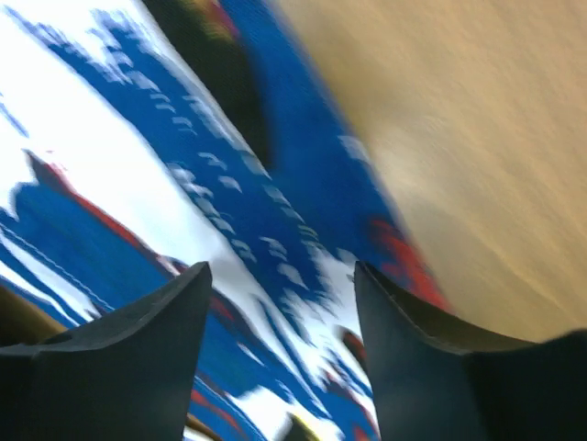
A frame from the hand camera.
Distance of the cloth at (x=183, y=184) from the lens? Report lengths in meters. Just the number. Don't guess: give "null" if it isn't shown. 0.149
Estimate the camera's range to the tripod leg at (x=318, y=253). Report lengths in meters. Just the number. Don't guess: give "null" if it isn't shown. null
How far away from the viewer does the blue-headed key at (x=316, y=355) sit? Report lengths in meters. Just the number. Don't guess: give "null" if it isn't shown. null
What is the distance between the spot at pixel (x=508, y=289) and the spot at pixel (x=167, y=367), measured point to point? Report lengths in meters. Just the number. 0.152
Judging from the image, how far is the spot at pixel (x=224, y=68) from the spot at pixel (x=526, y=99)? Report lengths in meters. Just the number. 0.113
